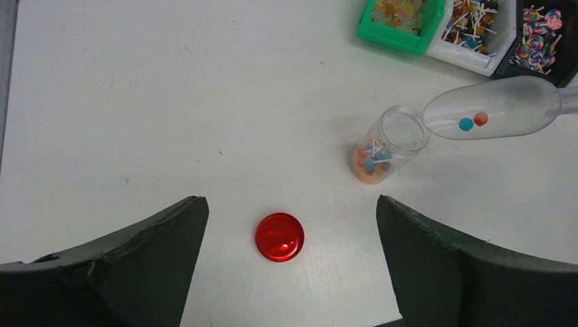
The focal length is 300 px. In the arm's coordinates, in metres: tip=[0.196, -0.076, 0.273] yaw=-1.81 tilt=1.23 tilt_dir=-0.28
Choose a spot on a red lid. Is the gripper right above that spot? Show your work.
Red lid: at (279, 236)
Going straight down, the gripper lands at: (268, 247)
Offset right in the image ≈ 0.015 m
Offset up in the image ≈ 0.014 m
Image right, in the arm's axes = (cos(yaw), sin(yaw)) = (cos(-1.81), sin(-1.81)) = (-0.237, -0.972)
Image up, in the arm's axes = (-sin(yaw), cos(yaw)) = (0.972, -0.237)
Move = offset right * image right + offset up * image up = 0.015 * (-0.237, -0.972) + 0.014 * (0.972, -0.237) = (0.010, -0.018) m
Target = tip + move = (0.196, -0.076) + (0.010, -0.018) = (0.206, -0.094) m
Distance to move = sqrt(0.010^2 + (-0.018)^2) = 0.021 m
Lined up (within 0.02 m)? 0.021 >= 0.02, so no
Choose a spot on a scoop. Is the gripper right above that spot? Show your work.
Scoop: at (502, 108)
Going straight down, the gripper lands at: (268, 247)
Offset right in the image ≈ 0.223 m
Offset up in the image ≈ 0.122 m
Image right, in the arm's axes = (cos(yaw), sin(yaw)) = (cos(-1.81), sin(-1.81)) = (-0.237, -0.972)
Image up, in the arm's axes = (-sin(yaw), cos(yaw)) = (0.972, -0.237)
Move = offset right * image right + offset up * image up = 0.223 * (-0.237, -0.972) + 0.122 * (0.972, -0.237) = (0.066, -0.246) m
Target = tip + move = (0.196, -0.076) + (0.066, -0.246) = (0.262, -0.322) m
Distance to move = sqrt(0.066^2 + (-0.246)^2) = 0.255 m
Lined up (within 0.02 m)? 0.255 >= 0.02, so no
